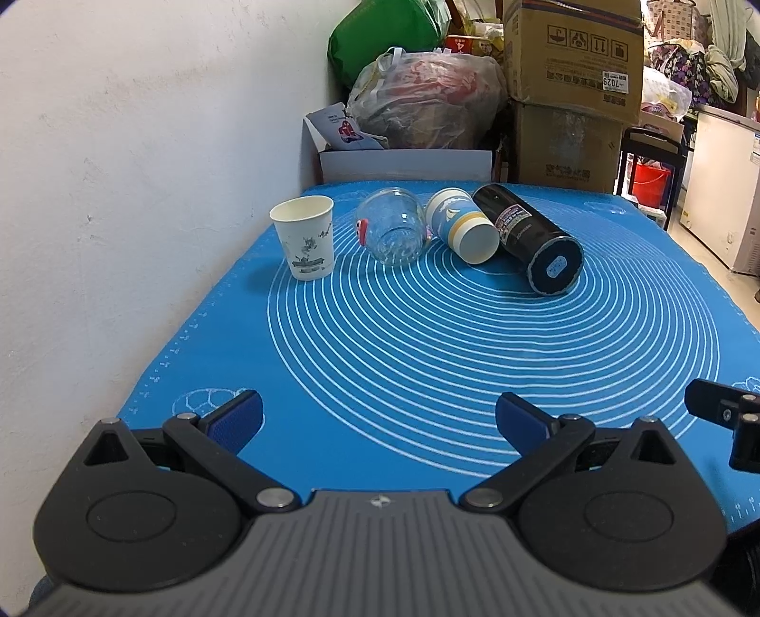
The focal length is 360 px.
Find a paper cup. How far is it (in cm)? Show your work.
Location: (304, 243)
Endpoints: (282, 247), (331, 229)
Apparent span = √((331 − 282)² + (247 − 229)²) = 52 px
Real span ≈ 5.6 cm
Distance from the camera = focal length × real span / apparent span = 360 × 5.6 / 52 = 38.8 cm
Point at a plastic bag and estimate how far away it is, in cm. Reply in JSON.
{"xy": [422, 102], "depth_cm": 66.2}
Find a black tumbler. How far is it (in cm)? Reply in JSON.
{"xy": [527, 244], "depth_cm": 32.9}
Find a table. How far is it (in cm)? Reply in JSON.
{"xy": [475, 360], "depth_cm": 27.6}
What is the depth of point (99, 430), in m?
0.07
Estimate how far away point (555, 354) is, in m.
0.27
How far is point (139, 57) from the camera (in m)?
0.23
